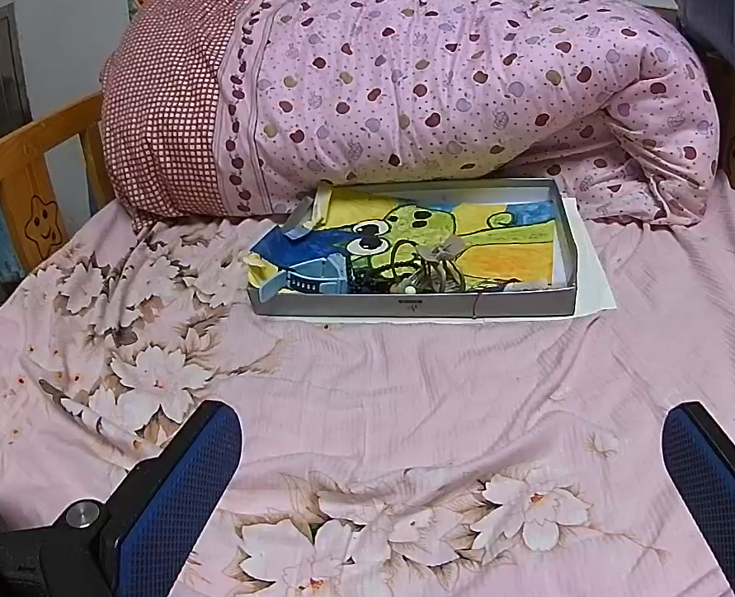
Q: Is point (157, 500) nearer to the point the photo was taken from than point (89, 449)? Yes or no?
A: Yes
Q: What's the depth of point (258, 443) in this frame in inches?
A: The scene depth at point (258, 443) is 15.3 inches.
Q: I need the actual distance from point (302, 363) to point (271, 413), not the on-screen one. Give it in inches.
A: The segment joining point (302, 363) and point (271, 413) has a length of 2.7 inches.
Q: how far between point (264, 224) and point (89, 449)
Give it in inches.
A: The 3D distance between point (264, 224) and point (89, 449) comes to 16.6 inches.
